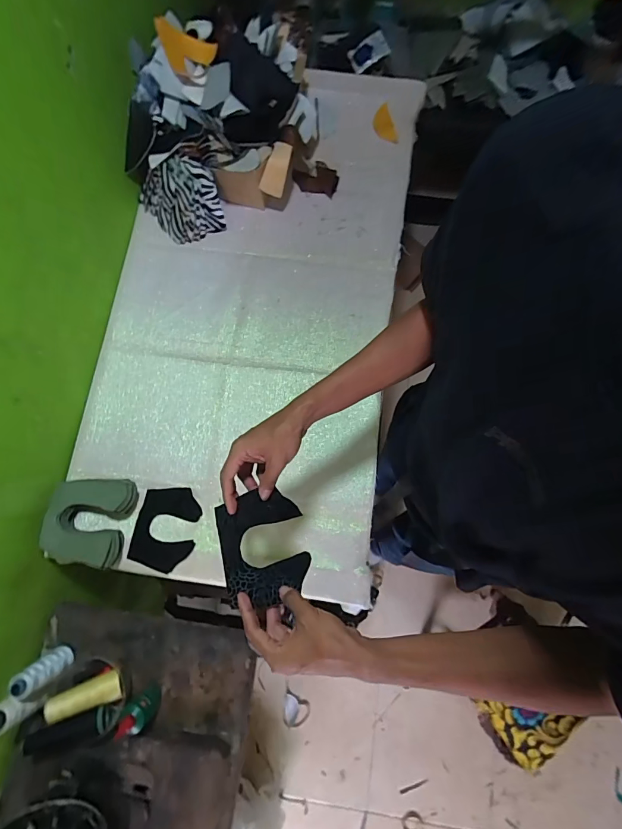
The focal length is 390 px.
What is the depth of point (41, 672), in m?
0.64
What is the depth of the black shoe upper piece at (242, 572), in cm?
50.3
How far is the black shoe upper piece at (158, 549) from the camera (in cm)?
75.6
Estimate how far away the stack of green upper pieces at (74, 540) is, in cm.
72.8
